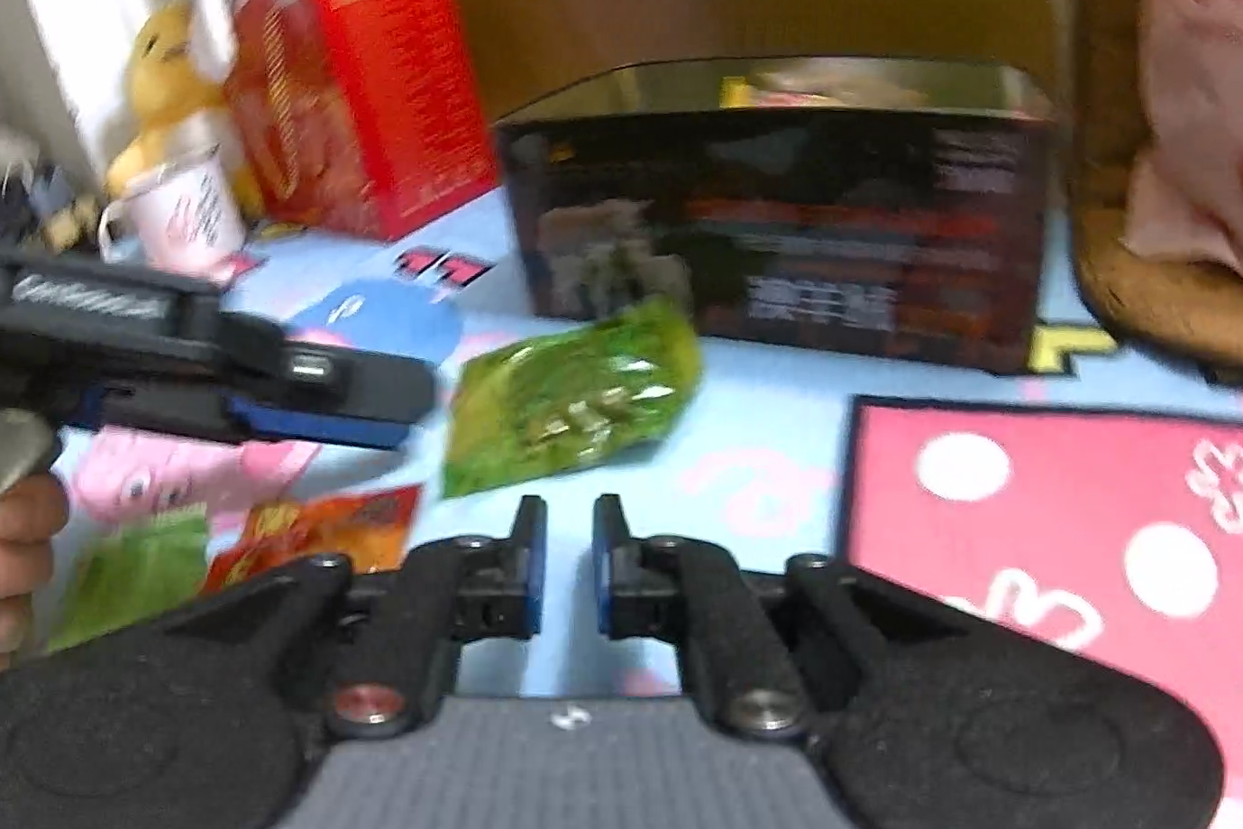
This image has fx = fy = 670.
If the camera panned right, would the mug's distance from the centre of the view grow?
Answer:
Yes
In the picture, is moving to the mug from the centre a move towards or away from the right edge?
Answer:
Away from
If the green packet at x=570, y=394 slides right in the image, does the sideways gap between it and the orange-red packet at x=331, y=521 get smaller?
Answer:
No
If the photo is revealed on screen with a downward wipe, which of the mug or the orange-red packet at x=331, y=521 shows up first?
Answer:
The mug
Which direction, left or right, would you tug the red gift box at x=367, y=78 to get it nearer the middle of the image?
Answer:
Right
Were the orange-red packet at x=331, y=521 and the green packet at x=570, y=394 swapped, would the camera then see the orange-red packet at x=331, y=521 to the left or right of the green packet at x=570, y=394?
Answer:
Right
